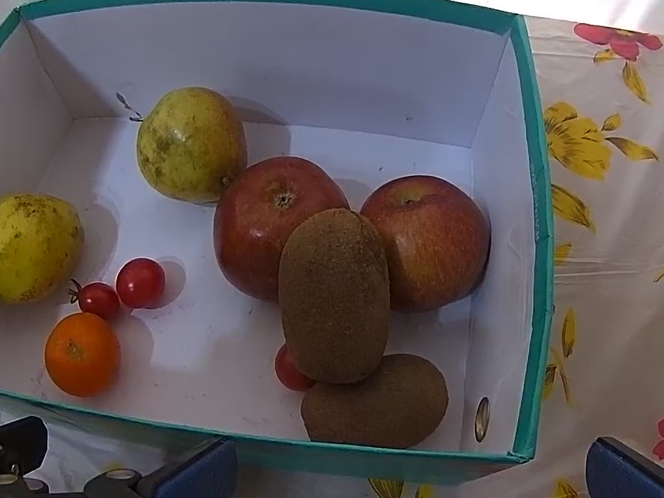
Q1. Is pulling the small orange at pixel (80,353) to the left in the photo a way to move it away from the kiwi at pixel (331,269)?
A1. Yes.

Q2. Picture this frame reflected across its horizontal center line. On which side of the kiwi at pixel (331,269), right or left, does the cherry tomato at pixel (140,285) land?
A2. Left.

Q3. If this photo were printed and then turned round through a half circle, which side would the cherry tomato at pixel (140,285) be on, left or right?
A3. Right.

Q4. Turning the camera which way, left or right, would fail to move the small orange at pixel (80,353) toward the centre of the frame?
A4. Right.

